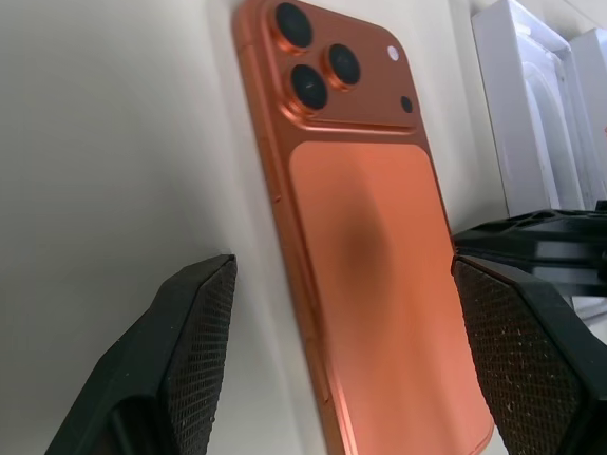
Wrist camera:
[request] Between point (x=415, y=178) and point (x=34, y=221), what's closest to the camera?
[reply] point (x=34, y=221)
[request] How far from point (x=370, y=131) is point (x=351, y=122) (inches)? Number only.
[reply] 0.3
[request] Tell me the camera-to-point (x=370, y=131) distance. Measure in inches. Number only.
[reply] 5.2
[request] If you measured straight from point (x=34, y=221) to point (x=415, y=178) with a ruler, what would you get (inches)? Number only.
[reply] 4.4
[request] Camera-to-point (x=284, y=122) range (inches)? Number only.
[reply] 4.4
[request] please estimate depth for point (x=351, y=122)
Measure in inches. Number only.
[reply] 5.0
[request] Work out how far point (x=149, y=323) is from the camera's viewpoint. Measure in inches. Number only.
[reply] 2.7
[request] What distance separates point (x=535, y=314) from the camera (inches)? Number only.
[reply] 2.7
